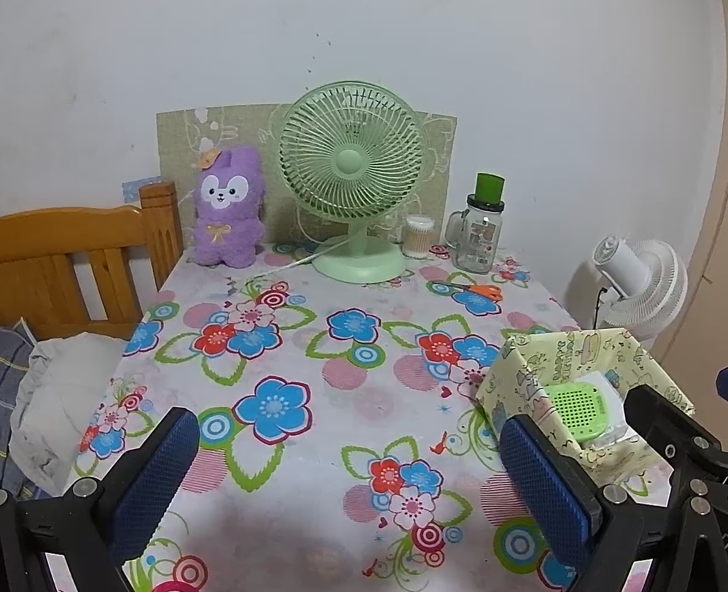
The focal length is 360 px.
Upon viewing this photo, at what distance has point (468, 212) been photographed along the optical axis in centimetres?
64.8

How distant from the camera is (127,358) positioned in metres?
0.399

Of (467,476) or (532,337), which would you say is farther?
(532,337)

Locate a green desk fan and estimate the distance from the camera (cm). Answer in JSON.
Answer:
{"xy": [353, 173], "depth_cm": 47.7}

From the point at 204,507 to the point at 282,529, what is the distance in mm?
72

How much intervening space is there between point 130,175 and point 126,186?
0.025 metres

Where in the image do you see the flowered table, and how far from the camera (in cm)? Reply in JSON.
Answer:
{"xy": [320, 368], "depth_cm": 42.7}

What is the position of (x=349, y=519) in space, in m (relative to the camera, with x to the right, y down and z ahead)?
(-0.010, 0.187, 0.265)

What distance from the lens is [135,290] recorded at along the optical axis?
719 millimetres

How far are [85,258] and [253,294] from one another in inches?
18.65

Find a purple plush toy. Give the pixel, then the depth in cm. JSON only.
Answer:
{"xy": [229, 208], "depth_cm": 58.7}

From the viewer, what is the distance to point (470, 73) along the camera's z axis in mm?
613

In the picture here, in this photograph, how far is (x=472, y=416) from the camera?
1.230ft

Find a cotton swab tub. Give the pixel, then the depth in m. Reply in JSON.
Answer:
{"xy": [417, 236], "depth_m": 0.696}

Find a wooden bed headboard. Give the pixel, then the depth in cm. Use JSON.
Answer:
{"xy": [49, 261], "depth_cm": 60.5}

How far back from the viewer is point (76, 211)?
0.571 meters

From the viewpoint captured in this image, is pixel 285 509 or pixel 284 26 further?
pixel 284 26

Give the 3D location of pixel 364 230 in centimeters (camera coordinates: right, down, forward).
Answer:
(0.1, -11.5, 63.3)

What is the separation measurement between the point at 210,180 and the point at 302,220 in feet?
0.686

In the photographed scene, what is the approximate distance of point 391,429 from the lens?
35.5 centimetres

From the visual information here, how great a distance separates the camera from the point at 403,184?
1.661 feet

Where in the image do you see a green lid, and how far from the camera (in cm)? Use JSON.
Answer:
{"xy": [489, 187], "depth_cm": 60.5}

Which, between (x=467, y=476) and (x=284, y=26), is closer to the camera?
(x=467, y=476)
